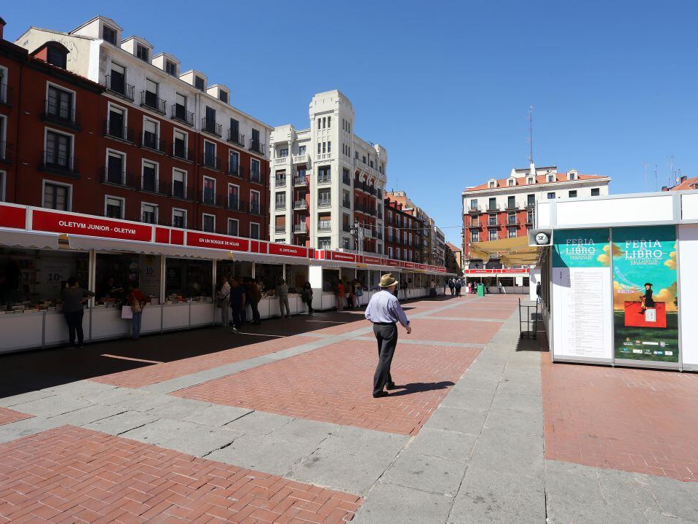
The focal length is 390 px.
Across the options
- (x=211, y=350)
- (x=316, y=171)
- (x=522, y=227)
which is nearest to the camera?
(x=211, y=350)

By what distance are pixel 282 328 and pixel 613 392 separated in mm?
9818

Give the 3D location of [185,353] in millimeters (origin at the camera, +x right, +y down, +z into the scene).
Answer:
(-3714, 2070, 8945)

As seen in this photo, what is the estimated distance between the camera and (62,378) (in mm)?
6721

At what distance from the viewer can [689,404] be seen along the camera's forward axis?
16.0ft

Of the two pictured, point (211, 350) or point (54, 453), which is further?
point (211, 350)

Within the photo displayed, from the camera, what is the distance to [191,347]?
31.5 ft

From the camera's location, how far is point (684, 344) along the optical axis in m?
6.51

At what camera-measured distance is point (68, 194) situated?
2120cm

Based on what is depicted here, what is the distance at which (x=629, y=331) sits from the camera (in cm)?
685

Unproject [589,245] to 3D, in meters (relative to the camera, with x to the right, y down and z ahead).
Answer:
(4.62, -0.32, 7.18)

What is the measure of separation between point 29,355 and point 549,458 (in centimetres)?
1036

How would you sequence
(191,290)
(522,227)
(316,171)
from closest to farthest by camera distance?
1. (191,290)
2. (316,171)
3. (522,227)

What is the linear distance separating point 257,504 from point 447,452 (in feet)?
5.88

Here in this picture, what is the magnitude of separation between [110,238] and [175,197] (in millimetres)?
17855

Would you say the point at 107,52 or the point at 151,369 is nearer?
the point at 151,369

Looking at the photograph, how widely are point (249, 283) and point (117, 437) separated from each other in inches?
390

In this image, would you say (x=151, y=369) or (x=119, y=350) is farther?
(x=119, y=350)

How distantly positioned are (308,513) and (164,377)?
16.1 feet

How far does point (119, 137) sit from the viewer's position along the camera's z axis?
927 inches

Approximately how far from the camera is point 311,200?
1688 inches

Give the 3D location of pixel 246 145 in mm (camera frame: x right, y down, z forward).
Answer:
(-8531, -9741, 32622)

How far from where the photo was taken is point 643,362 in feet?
22.2
